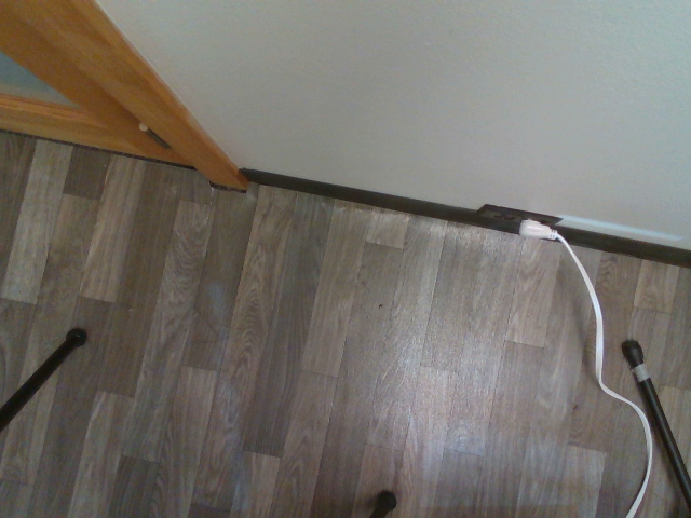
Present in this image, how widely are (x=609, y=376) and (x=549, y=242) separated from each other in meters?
0.16

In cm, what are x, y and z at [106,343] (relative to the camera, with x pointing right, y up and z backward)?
(-26.3, -10.0, -72.1)

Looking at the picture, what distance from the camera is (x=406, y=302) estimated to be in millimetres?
714

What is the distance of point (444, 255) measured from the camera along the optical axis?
0.72 meters

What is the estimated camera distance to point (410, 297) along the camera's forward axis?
715 mm

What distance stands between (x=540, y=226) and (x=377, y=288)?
0.600 feet

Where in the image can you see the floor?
[312, 346]

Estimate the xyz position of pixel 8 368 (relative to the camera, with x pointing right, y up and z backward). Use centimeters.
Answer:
(-37.1, -12.7, -72.5)

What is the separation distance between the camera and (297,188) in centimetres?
70.7

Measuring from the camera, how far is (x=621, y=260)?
71.1 cm

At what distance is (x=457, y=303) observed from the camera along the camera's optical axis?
2.339ft

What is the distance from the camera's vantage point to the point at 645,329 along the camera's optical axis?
0.71 meters

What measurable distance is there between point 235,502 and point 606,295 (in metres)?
0.46

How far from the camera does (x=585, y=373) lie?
2.319 feet

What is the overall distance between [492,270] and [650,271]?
167 mm
